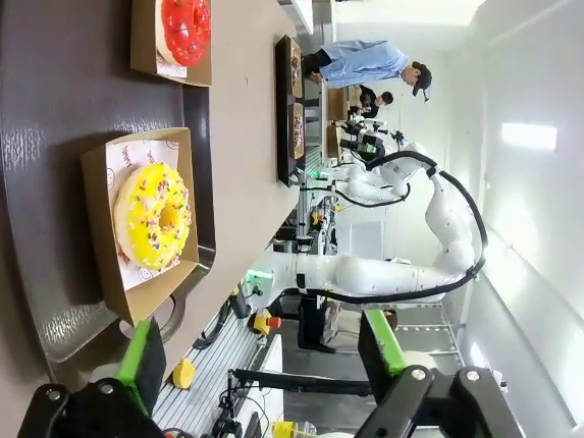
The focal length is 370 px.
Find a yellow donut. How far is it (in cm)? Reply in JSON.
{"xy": [152, 219], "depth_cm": 28.7}
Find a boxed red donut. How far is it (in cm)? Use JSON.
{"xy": [170, 10], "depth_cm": 30.3}
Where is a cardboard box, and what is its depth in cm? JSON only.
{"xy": [134, 305], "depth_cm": 27.8}
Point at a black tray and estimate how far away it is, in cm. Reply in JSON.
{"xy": [70, 96], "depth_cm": 23.4}
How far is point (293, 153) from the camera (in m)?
0.95
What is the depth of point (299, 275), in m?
1.12
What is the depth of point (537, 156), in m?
2.63
